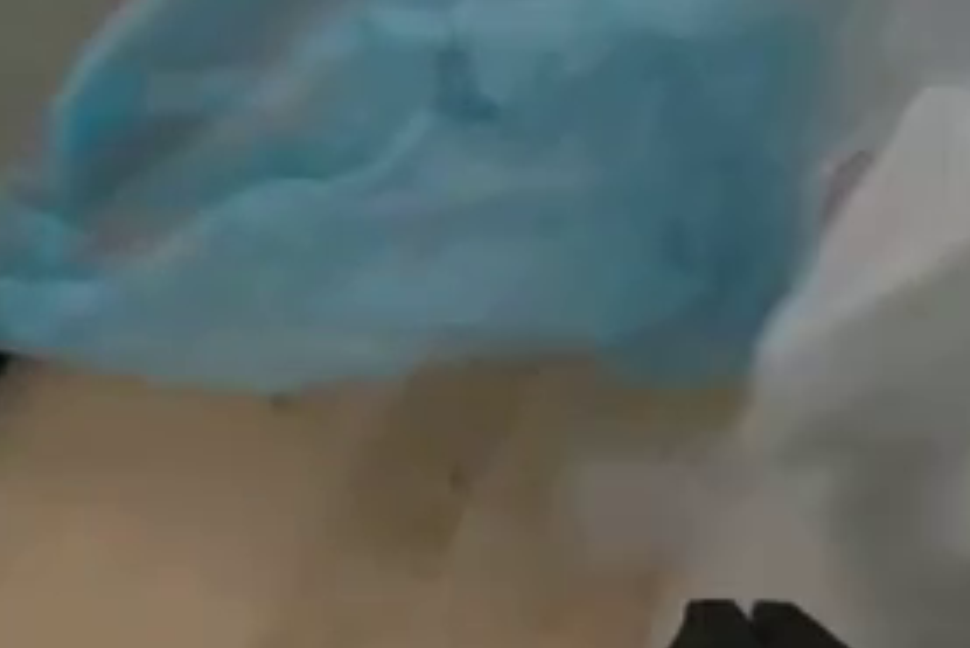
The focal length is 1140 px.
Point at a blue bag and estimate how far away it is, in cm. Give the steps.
Pixel: (428, 127)
Edge pixels: (57, 103), (810, 103)
Apparent size = 810 - 57 = 753 px
Real size ≈ 20.6 cm
Distance from the camera = focal length · real size / apparent size = 1140 · 20.6 / 753 = 31.2 cm
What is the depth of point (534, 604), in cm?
40.1
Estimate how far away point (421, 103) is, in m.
0.296
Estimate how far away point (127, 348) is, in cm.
31.3
